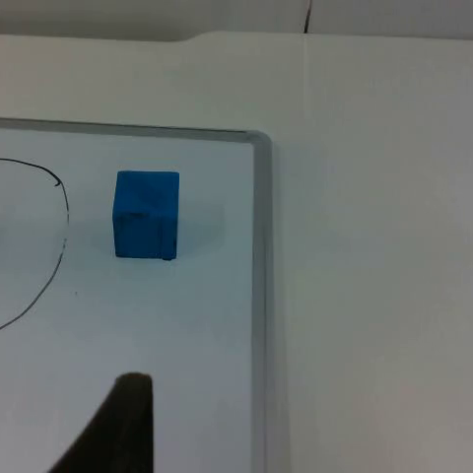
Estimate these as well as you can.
Measure the blue cube for me, longest side. Roughly is fine. about 7 centimeters
How wide do my fingers need to spread to hold the blue cube? Roughly is fine. about 5 centimeters
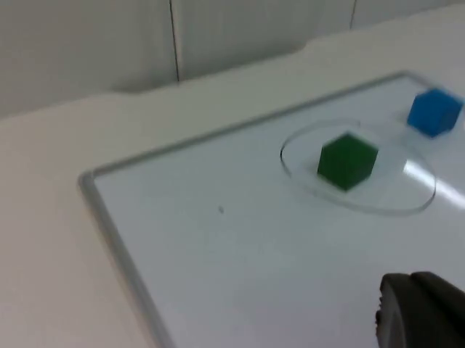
How wide do my fingers need to spread to hold the green cube near (348,162)? Roughly is fine. about 7 centimeters
